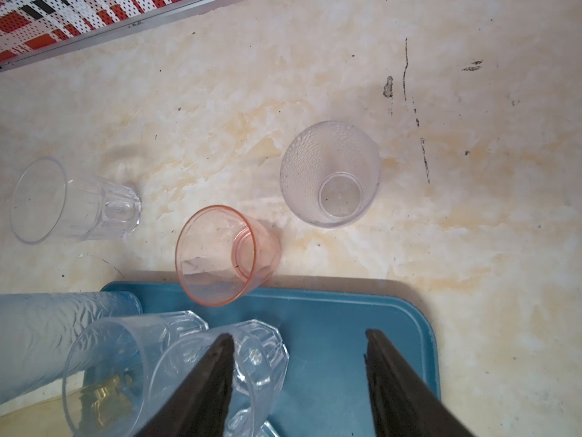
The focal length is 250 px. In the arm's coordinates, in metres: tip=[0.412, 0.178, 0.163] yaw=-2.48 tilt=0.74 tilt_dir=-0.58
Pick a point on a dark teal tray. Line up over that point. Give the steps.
Dark teal tray: at (322, 321)
Going straight down, the gripper lands at: (342, 308)
Gap right in the image ≈ -0.018 m
Gap up in the image ≈ -0.012 m
Image right, in the arm's axes = (cos(yaw), sin(yaw)) = (cos(-2.48), sin(-2.48)) = (-0.789, -0.614)
Image up, in the arm's axes = (-sin(yaw), cos(yaw)) = (0.614, -0.789)
Move = gap right × image right + gap up × image up = -0.018 × (-0.789, -0.614) + (-0.012) × (0.614, -0.789) = (0.007, 0.021) m
Goal = tip + move = (0.412, 0.178) + (0.007, 0.021) = (0.419, 0.199) m
Length of the move = √(0.007² + 0.021²) = 0.022 m
Lined up already (within 0.02 m)? 0.022 ≥ 0.02, so no
